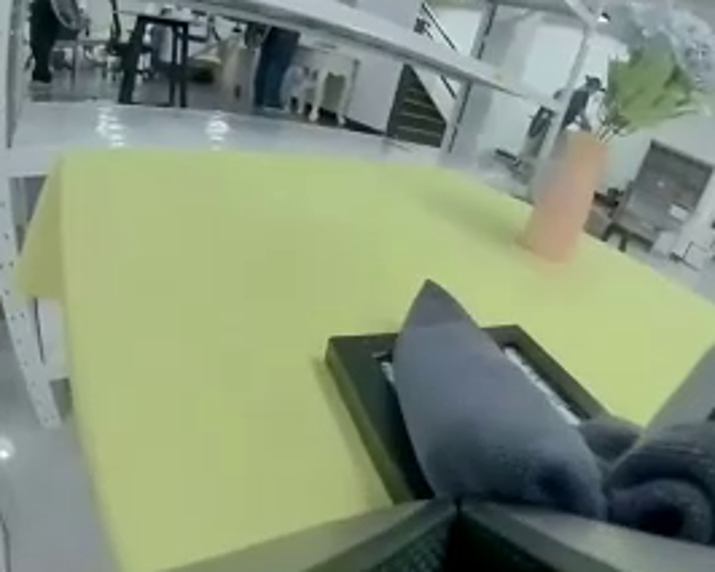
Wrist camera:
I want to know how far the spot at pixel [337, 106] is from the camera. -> 4350 mm
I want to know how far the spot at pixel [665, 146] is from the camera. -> 3917 mm
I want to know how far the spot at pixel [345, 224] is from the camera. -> 354 mm
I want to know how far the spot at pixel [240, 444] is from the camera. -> 141 mm
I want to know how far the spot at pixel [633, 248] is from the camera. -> 4005 mm
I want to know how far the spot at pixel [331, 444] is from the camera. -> 148 mm
